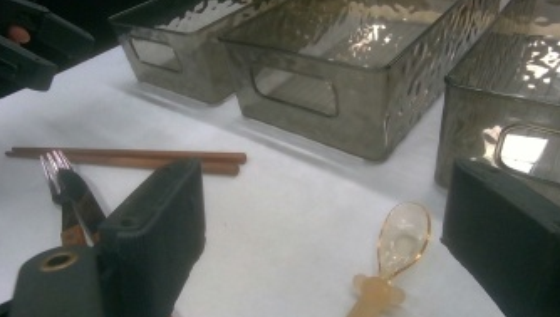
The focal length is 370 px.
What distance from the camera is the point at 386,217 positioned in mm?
228

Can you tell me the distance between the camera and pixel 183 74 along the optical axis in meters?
0.37

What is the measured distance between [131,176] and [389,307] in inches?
8.81

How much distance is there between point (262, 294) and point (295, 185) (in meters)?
0.09

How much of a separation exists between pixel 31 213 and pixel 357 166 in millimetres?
255

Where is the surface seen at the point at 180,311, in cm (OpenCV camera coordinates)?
(-5.5, 8.4, 20.3)

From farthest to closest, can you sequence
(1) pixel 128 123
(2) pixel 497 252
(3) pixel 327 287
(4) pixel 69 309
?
(1) pixel 128 123 > (3) pixel 327 287 > (2) pixel 497 252 > (4) pixel 69 309

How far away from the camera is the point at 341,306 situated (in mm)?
190

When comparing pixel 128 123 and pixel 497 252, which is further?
pixel 128 123

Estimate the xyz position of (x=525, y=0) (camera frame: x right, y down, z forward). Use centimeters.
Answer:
(21.4, -13.7, 30.7)

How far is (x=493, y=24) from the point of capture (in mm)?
236

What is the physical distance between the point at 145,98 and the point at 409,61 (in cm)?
29.3

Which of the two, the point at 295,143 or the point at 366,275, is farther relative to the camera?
the point at 295,143

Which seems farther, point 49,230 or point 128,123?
point 128,123

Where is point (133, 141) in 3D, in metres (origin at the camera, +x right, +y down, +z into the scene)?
(-0.137, -0.016, 0.344)

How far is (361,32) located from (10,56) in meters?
0.36

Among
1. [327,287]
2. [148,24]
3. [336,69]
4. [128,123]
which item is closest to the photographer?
[327,287]

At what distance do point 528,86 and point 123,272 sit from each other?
0.35 meters

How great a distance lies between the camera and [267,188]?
267 millimetres

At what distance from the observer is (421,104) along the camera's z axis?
0.28m

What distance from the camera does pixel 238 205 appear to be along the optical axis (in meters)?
0.26

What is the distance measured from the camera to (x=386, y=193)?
0.798 ft

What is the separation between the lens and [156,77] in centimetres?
41.2
